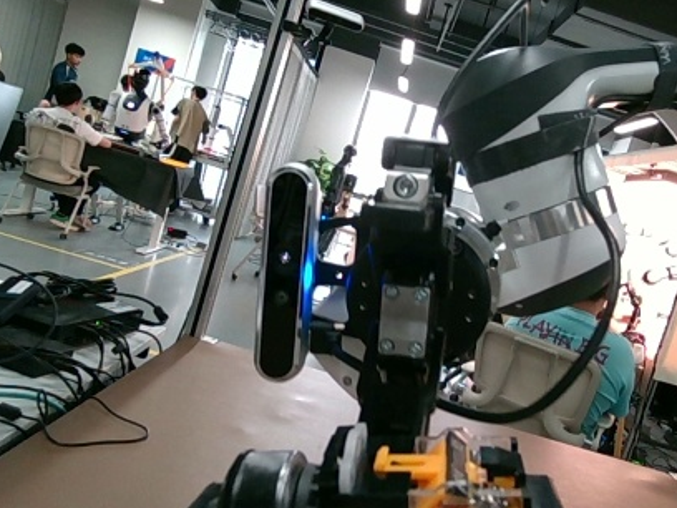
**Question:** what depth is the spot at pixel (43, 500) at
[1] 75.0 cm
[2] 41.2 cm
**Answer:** [1]

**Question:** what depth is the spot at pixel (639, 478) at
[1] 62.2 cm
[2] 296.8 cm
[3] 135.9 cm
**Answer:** [3]

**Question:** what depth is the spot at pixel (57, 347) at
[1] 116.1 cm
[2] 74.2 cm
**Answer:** [1]

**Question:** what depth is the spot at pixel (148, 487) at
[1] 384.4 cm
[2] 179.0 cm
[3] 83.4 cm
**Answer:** [3]

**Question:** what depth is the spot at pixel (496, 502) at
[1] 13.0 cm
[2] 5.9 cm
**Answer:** [1]

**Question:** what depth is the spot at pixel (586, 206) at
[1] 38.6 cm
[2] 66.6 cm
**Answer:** [1]

